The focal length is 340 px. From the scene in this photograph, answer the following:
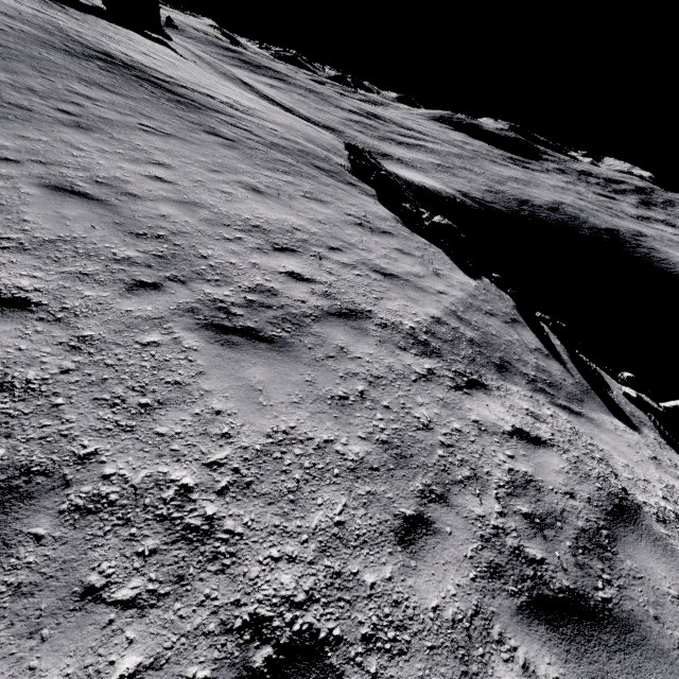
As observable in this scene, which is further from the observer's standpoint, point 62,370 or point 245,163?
point 245,163

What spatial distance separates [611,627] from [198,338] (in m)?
4.62

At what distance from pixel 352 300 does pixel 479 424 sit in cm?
273

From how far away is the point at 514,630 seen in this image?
2521mm

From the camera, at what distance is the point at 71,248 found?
447 centimetres

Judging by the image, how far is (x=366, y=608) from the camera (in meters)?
2.35

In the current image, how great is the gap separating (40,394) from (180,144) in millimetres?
9235

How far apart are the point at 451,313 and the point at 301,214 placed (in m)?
4.32

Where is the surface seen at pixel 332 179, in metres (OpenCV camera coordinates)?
(-0.27, -6.26, 13.30)

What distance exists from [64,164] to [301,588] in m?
7.91

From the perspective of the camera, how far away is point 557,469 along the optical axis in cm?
400

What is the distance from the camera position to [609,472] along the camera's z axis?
4520mm

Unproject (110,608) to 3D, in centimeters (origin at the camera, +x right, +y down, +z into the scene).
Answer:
(-132, 156, 196)

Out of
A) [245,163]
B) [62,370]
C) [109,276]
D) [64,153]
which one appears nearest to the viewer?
[62,370]

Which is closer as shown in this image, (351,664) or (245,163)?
(351,664)

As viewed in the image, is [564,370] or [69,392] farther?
[564,370]

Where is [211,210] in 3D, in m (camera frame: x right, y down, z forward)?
(-2.55, -2.57, 6.77)

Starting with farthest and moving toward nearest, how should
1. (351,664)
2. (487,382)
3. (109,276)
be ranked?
(487,382)
(109,276)
(351,664)

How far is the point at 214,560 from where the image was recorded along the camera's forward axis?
2.29 meters

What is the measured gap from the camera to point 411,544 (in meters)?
2.79

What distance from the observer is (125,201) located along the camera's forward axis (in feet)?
19.5

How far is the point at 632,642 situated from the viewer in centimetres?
272

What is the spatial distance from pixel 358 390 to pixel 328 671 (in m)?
2.42
